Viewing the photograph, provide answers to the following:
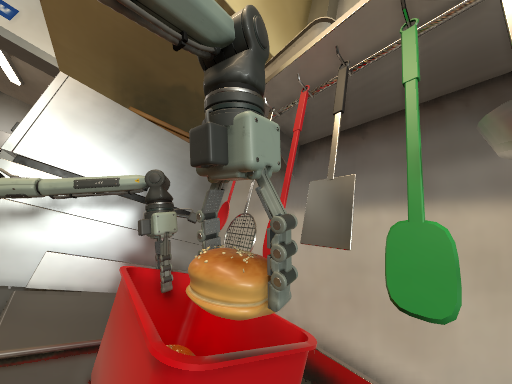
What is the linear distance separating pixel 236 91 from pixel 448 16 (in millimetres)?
370

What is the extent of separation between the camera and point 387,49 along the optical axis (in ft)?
1.11

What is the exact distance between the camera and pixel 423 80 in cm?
40.5

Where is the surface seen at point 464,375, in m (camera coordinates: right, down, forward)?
(0.302, 0.266, 0.269)

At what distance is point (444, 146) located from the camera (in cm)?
38.9

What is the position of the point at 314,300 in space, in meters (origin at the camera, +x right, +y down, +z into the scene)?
(0.147, 0.272, 0.467)

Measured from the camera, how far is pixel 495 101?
1.170ft

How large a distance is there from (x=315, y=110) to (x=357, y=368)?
61.3cm

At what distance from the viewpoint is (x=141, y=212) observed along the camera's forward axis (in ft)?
2.65

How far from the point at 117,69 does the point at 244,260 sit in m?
1.37

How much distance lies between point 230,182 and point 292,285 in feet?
2.20

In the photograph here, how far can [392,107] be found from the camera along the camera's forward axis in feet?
1.58

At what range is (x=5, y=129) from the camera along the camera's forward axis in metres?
3.16

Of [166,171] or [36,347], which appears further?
[166,171]

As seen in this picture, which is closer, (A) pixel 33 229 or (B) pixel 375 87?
(B) pixel 375 87

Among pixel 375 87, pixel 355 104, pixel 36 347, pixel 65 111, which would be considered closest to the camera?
pixel 36 347

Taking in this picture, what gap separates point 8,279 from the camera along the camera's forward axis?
0.57 m

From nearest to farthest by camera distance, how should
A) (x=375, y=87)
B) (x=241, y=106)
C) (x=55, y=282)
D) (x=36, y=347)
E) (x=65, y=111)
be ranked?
(x=241, y=106)
(x=36, y=347)
(x=375, y=87)
(x=55, y=282)
(x=65, y=111)

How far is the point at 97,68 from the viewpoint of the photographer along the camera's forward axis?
3.473ft

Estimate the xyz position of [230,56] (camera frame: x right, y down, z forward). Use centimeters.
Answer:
(-2.5, -13.5, 18.4)

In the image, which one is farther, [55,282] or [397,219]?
[55,282]

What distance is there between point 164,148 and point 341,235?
895 mm

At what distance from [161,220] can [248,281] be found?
0.34 meters
